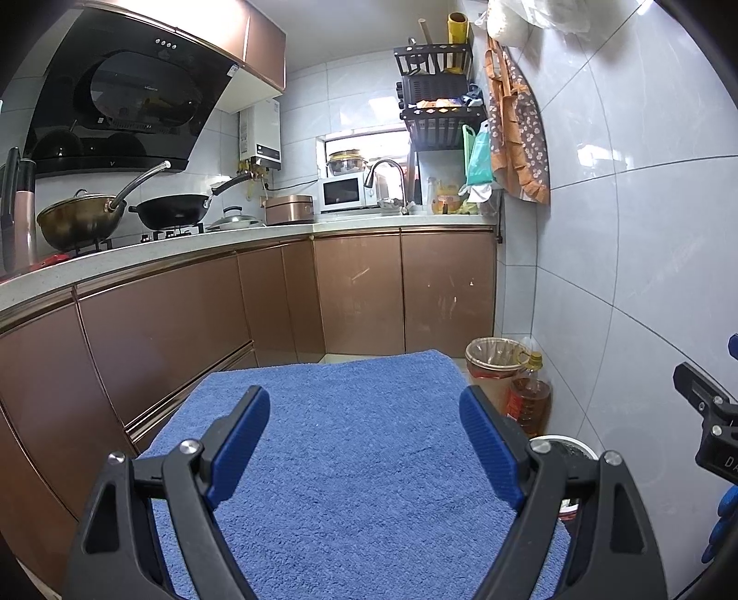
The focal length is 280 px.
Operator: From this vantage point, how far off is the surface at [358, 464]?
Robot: 0.34 m
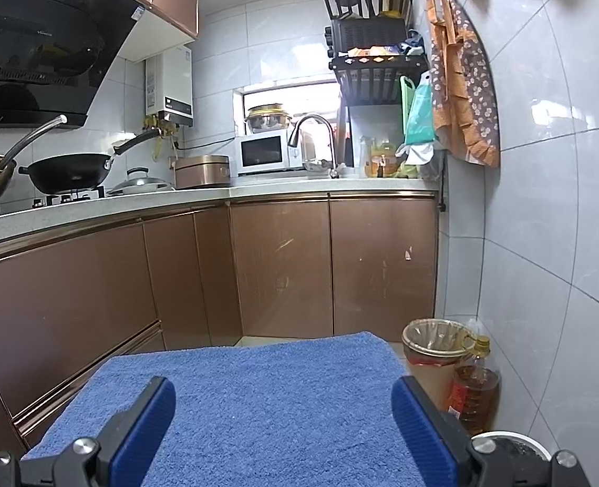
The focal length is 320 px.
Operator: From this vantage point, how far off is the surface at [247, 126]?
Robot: 1.92 m
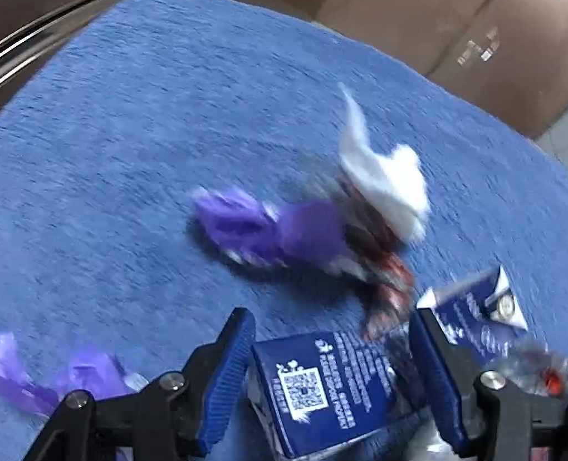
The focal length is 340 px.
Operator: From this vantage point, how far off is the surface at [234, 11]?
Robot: 0.24 m
